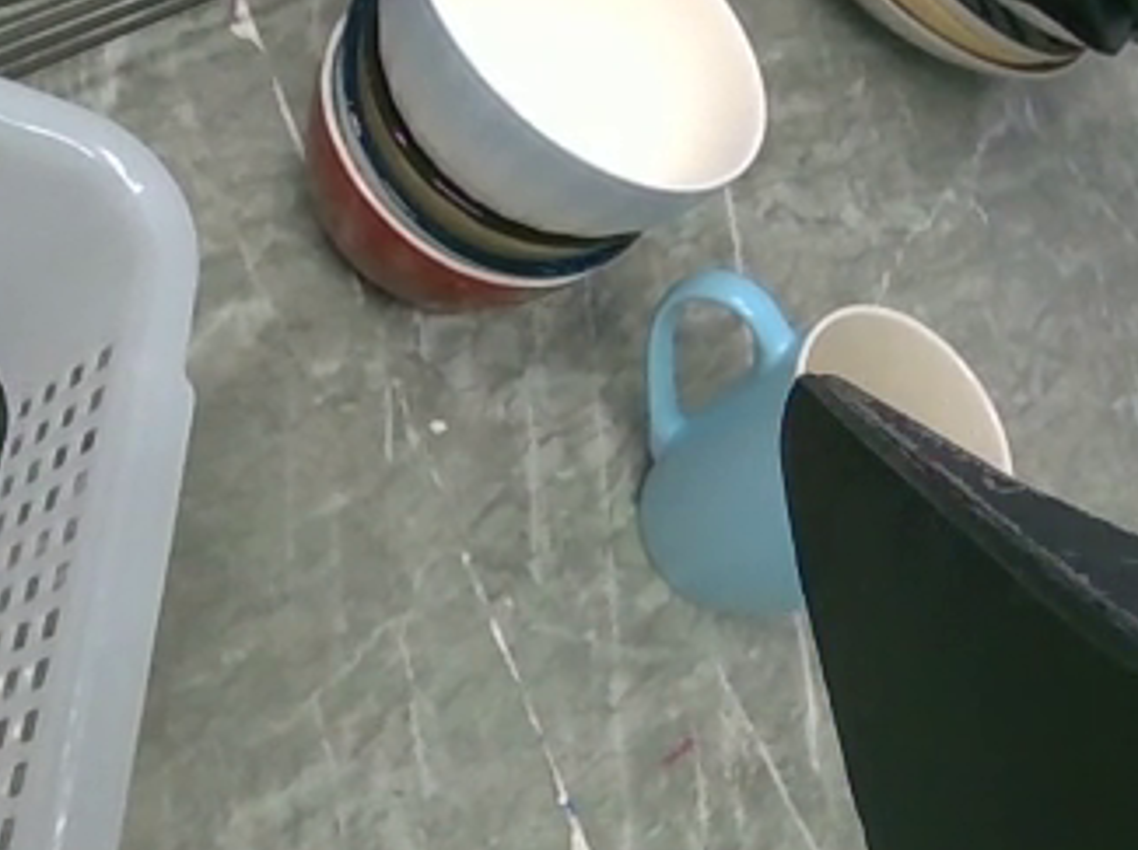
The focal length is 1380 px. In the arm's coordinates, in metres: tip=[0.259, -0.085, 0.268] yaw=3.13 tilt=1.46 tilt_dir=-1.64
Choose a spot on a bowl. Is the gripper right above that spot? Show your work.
Bowl: at (572, 71)
Where the gripper would land: (67, 708)
Error right in the picture ≈ 0.121 m
Error up in the picture ≈ 0.201 m
Picture right, in the arm's axes = (cos(yaw), sin(yaw)) = (cos(3.13), sin(3.13)) = (-1.000, 0.012)
Picture up, in the arm's axes = (-sin(yaw), cos(yaw)) = (-0.012, -1.000)
Move = error right × picture right + error up × picture up = 0.121 × (-1.000, 0.012) + 0.201 × (-0.012, -1.000) = (-0.123, -0.200) m
New position = tip + move = (0.259, -0.085) + (-0.123, -0.200) = (0.136, -0.285) m
Length of the move = √((-0.123)² + (-0.200)²) = 0.235 m
Lined up (within 0.02 m)? 0.235 ≥ 0.02, so no
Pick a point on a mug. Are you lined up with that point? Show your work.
Mug: at (712, 494)
Where the gripper would land: (67, 708)
Error right in the picture ≈ 0.200 m
Error up in the picture ≈ 0.100 m
Picture right, in the arm's axes = (cos(yaw), sin(yaw)) = (cos(3.13), sin(3.13)) = (-1.000, 0.012)
Picture up, in the arm's axes = (-sin(yaw), cos(yaw)) = (-0.012, -1.000)
Move = error right × picture right + error up × picture up = 0.200 × (-1.000, 0.012) + 0.100 × (-0.012, -1.000) = (-0.201, -0.098) m
New position = tip + move = (0.259, -0.085) + (-0.201, -0.098) = (0.058, -0.183) m
Length of the move = √((-0.201)² + (-0.098)²) = 0.224 m
Lined up (within 0.02 m)? 0.224 ≥ 0.02, so no
